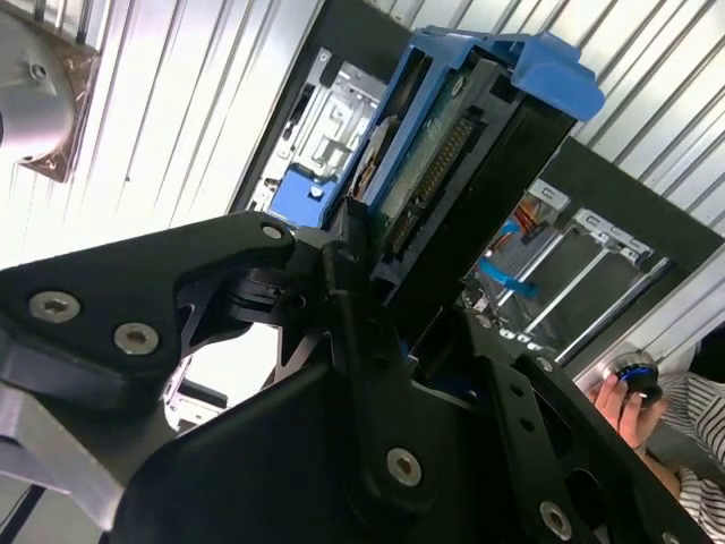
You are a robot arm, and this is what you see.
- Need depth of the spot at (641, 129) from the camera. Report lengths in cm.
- 48.6 cm
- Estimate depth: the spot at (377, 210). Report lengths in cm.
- 14.6 cm
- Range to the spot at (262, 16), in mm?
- 438 mm
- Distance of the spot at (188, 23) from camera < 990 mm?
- yep
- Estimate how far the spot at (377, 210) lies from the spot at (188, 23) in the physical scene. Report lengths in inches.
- 16.2 in
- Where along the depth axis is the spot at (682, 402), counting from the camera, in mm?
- 919 mm
